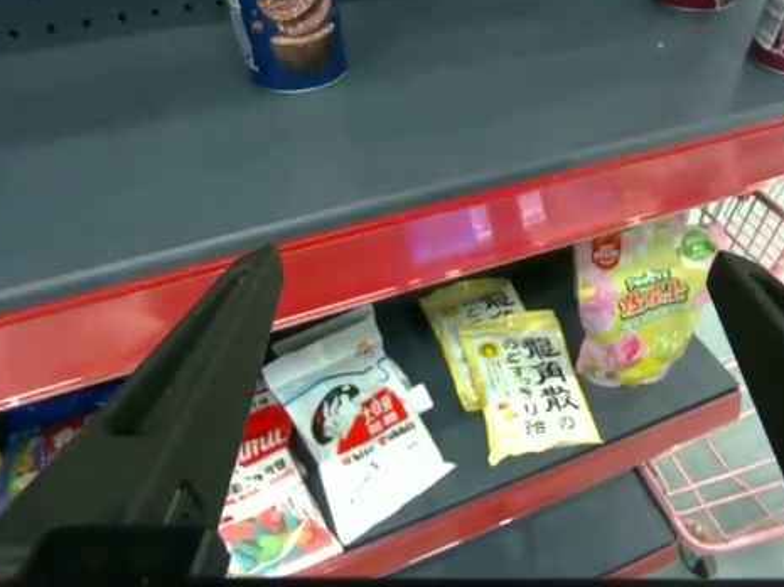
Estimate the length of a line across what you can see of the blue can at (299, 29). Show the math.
True span ≈ 6.6 cm
Edges: (238, 39), (340, 24)
Span in pixels = sqrt((340 - 238)^2 + (39 - 24)^2) = 103 px
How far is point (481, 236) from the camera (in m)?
0.29
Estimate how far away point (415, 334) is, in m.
0.73
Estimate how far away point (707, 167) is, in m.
0.33
